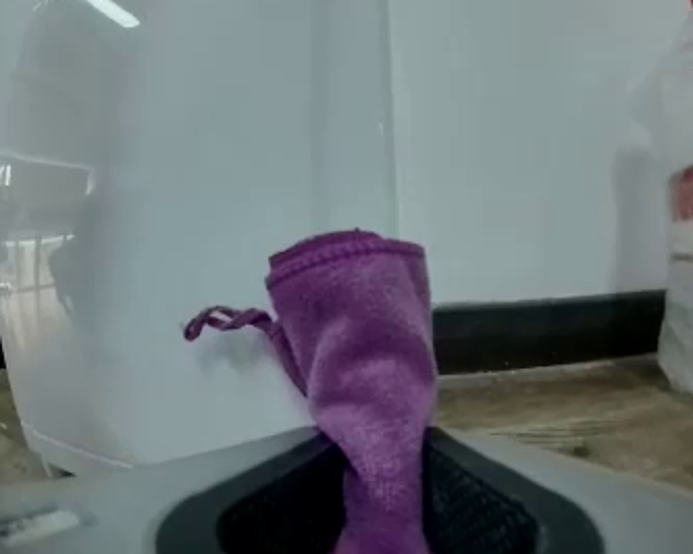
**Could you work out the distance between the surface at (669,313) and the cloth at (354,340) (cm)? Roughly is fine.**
~44cm

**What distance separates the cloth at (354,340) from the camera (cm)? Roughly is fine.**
~10cm

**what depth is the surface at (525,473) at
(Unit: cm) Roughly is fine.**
~6cm

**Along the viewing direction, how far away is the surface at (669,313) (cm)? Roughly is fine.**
~28cm

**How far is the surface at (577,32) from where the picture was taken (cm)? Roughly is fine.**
~30cm

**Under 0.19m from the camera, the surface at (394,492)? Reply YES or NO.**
YES

